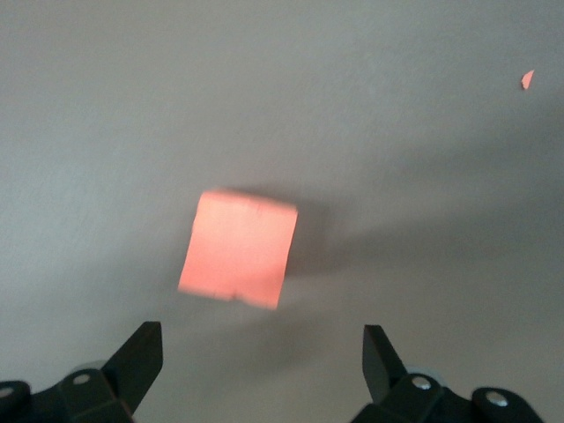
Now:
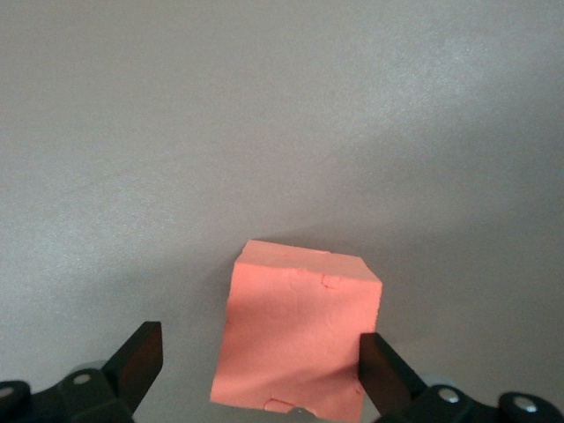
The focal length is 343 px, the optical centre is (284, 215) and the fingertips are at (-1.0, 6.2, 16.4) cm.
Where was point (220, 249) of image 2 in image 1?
[190, 194]
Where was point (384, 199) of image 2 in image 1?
[314, 164]
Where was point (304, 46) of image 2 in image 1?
[262, 47]
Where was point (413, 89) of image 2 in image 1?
[339, 86]
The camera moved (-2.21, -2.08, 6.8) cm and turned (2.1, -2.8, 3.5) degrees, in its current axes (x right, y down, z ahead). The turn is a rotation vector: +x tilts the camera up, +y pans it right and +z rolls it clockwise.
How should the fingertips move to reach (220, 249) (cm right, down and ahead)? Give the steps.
Same point in image 1: (190, 194)
Lens distortion: small
Without the rotation = (190, 194) rotated by (-2.1, 2.8, -3.5) degrees = (207, 212)
Parallax in y = 212 − 249 = -37 px
Pixels from centre = 212 − 215 = -3 px
Depth = (focal length × move down − pixels from centre × move ahead) ÷ parallax = (343 × (-2.08) − (-3) × 6.8) ÷ (-37) = (-713.44 − (-20.4)) ÷ (-37) = -693.04 ÷ (-37) = 18.7 cm
Right of the camera = (x − centre x) × depth ÷ focal length = (220 − 284) × 18.7 ÷ 343 = -3.5 cm
Down from the camera = (y − centre y) × depth ÷ focal length = (249 − 215) × 18.7 ÷ 343 = 1.9 cm
Offset = (right, down, depth) − fingertips = (-3.5, 1.9, 18.7) − (-1.0, 6.2, 16.4) = (-2.5, -4.3, 2.3) cm
If I closed now, would that point be between the fingertips? no
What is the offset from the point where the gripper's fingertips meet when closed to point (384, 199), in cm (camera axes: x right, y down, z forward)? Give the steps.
Same point in image 1: (314, 164)
Lens distortion: small
Without the rotation = (314, 164) rotated by (-2.1, 2.8, -3.5) degrees = (328, 174)
Parallax in x = 328 − 384 = -56 px
Pixels from centre = 328 − 284 = 44 px
Depth = (focal length × move right − pixels from centre × move ahead) ÷ parallax = (343 × (-2.21) − 44 × 6.8) ÷ (-56) = (-758.03 − 299.2) ÷ (-56) = -1057.23 ÷ (-56) = 18.9 cm
Right of the camera = (x − centre x) × depth ÷ focal length = (384 − 284) × 18.9 ÷ 343 = 5.5 cm
Down from the camera = (y − centre y) × depth ÷ focal length = (199 − 215) × 18.9 ÷ 343 = -0.9 cm
Offset = (right, down, depth) − fingertips = (5.5, -0.9, 18.9) − (-1.0, 6.2, 16.4) = (6.5, -7.1, 2.5) cm
If I closed now, would that point be between the fingertips? no
